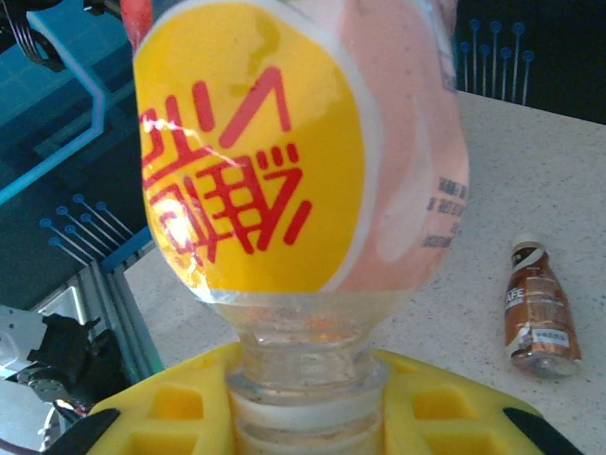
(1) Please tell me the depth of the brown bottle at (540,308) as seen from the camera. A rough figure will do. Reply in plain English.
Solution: The brown bottle at (540,308) is at a depth of 351 mm.
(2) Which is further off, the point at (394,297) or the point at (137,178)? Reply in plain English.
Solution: In this photo, of the point at (394,297) and the point at (137,178), the more distant one is the point at (137,178).
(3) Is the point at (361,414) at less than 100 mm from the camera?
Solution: Yes.
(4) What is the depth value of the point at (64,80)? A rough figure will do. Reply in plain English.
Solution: The camera's distance to the point at (64,80) comes out to 613 mm.
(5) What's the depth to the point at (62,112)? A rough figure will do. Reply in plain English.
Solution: The point at (62,112) is at a depth of 632 mm.
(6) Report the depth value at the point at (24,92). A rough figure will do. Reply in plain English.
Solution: From the viewpoint of this photo, the point at (24,92) is 590 mm away.
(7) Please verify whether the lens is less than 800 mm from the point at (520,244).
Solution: Yes.
